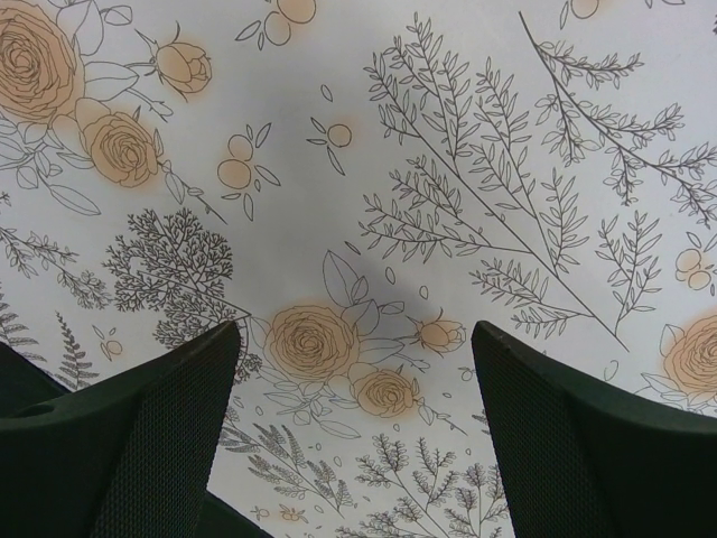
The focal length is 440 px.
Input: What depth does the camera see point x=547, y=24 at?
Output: 5.4in.
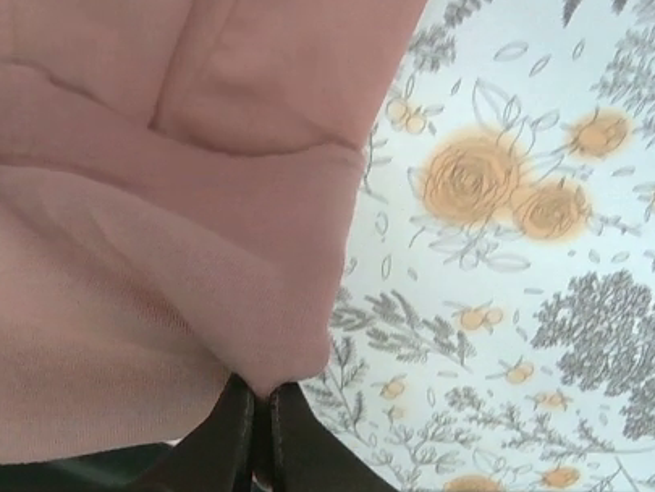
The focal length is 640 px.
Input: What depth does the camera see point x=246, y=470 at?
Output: 3.3in.
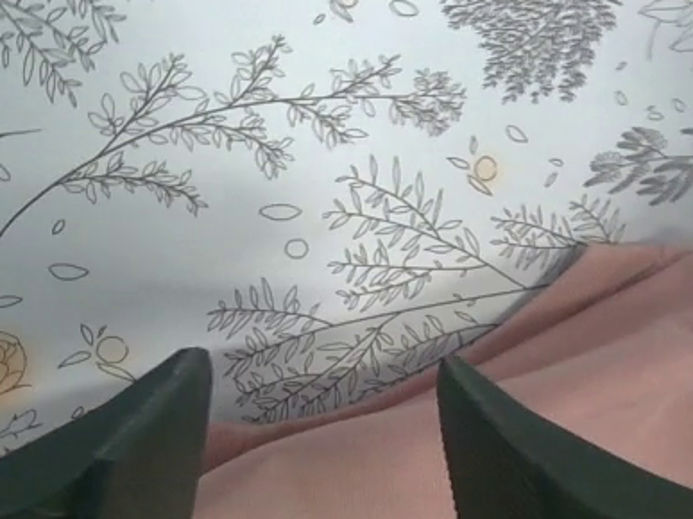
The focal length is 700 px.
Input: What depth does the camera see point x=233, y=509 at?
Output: 6.6in.
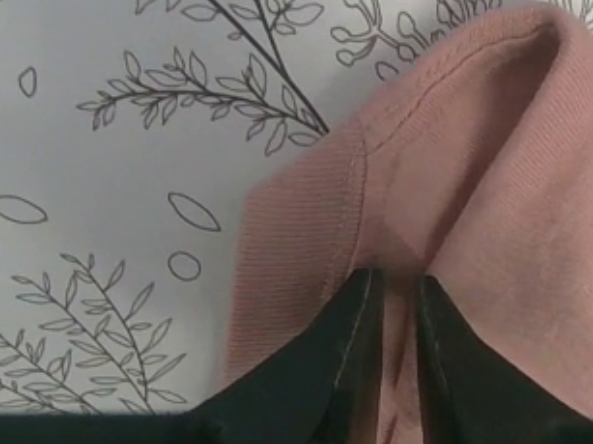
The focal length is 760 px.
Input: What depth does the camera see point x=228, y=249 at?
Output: 5.9in.
